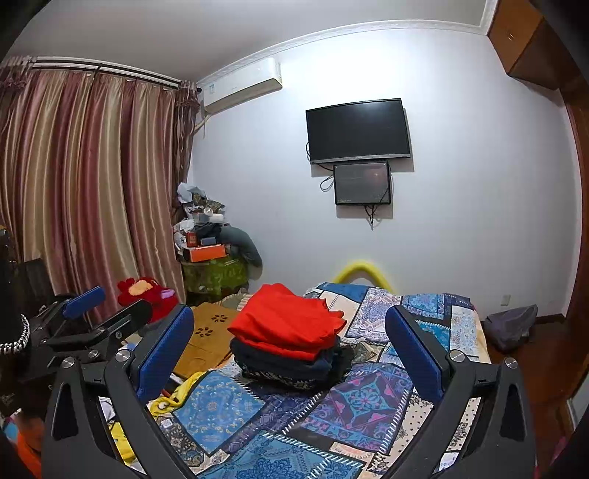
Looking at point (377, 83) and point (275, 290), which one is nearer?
point (275, 290)

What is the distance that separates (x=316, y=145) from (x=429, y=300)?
4.161 ft

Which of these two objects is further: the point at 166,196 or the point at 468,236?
the point at 166,196

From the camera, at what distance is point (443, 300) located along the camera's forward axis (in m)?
0.760

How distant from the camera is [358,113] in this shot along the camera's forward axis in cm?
134.7

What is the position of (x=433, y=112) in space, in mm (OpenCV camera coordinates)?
(1027, -920, 1142)

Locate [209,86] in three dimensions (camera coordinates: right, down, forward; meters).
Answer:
(-0.775, -1.568, 1.778)

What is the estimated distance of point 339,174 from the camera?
1.499 metres

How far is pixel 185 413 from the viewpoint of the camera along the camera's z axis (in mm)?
423

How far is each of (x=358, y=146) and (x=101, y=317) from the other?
88.18 inches

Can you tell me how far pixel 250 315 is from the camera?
495mm

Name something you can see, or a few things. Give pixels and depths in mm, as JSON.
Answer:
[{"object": "red garment", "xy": [289, 320], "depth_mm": 510}]

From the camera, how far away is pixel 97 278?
1.248m

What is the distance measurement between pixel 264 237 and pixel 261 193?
14.92 inches

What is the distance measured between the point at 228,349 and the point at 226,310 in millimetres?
328

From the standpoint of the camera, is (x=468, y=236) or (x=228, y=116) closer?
(x=468, y=236)

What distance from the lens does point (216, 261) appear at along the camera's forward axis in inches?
67.38

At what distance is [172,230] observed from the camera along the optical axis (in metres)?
1.862
